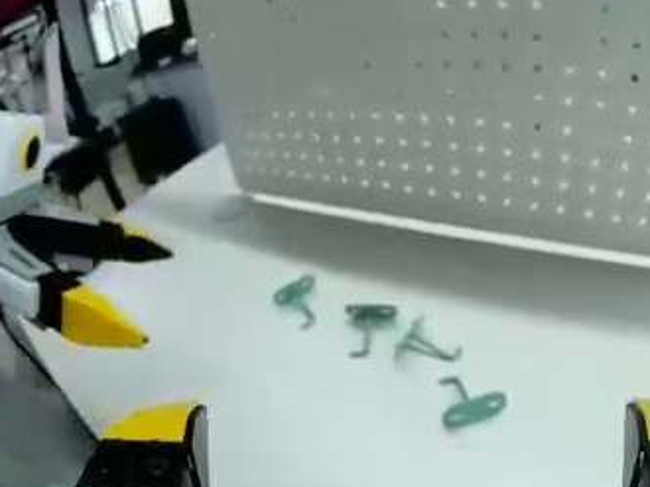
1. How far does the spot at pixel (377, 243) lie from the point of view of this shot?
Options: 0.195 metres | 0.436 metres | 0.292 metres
0.436 metres
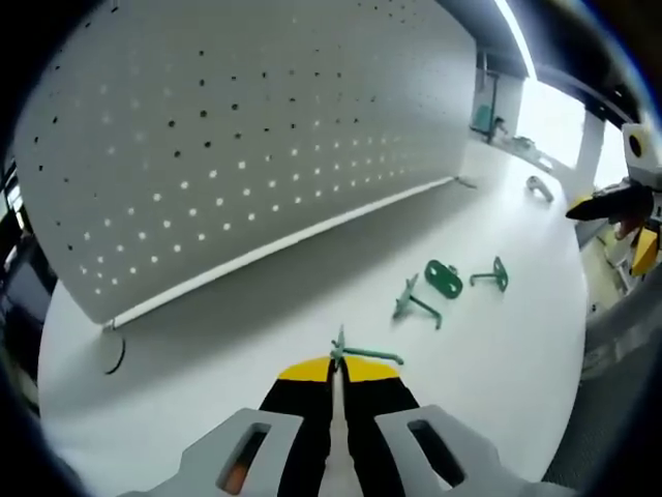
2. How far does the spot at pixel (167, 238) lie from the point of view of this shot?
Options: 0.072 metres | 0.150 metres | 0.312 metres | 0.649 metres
0.150 metres
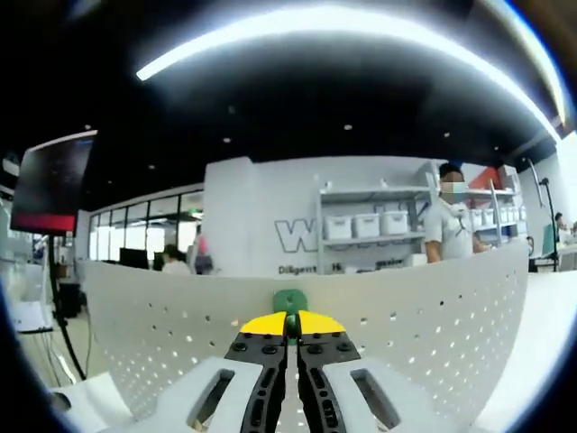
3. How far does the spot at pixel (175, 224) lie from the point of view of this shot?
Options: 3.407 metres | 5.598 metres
3.407 metres
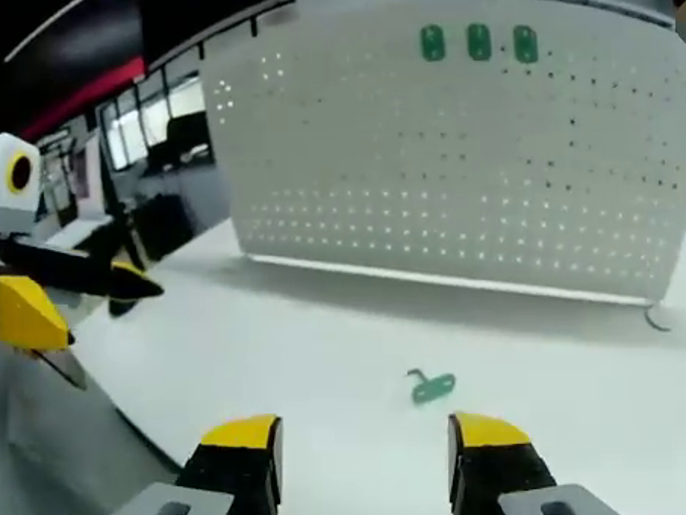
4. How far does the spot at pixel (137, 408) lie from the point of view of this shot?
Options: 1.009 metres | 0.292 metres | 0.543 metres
0.292 metres
